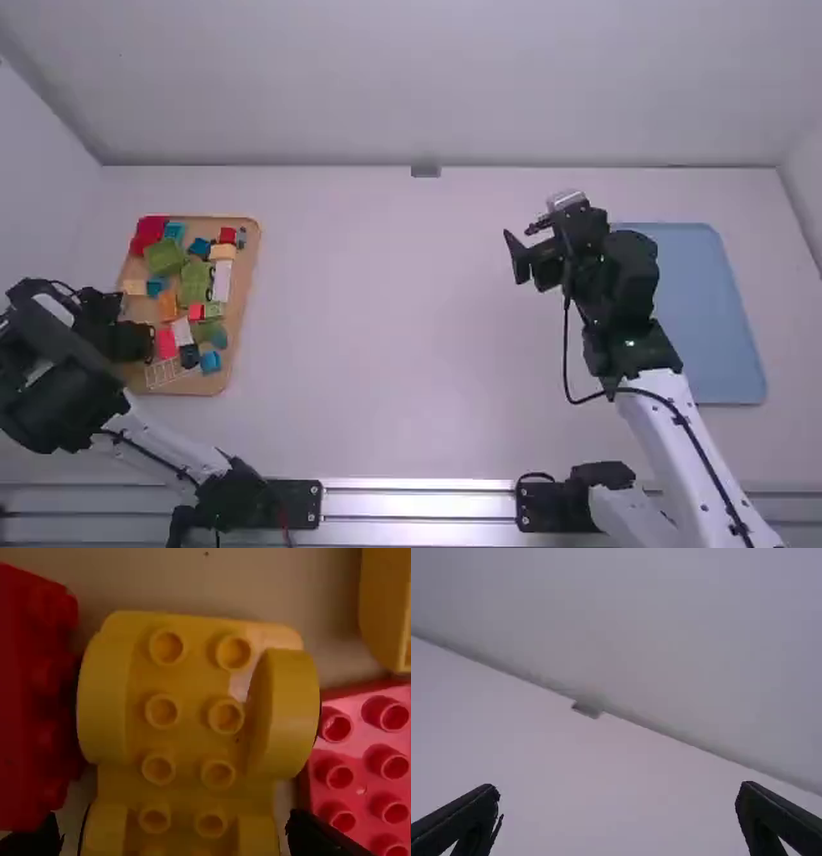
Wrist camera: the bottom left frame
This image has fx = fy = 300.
Operator: What planar nudge makes the fingers point straight at the flat studded plastic block near (361, 763)?
Robot: 5.8 cm right / 2.0 cm up
Operator: How far is the flat studded plastic block near (361, 763) from where the picture was taken?
Robot: roughly 9.2 cm
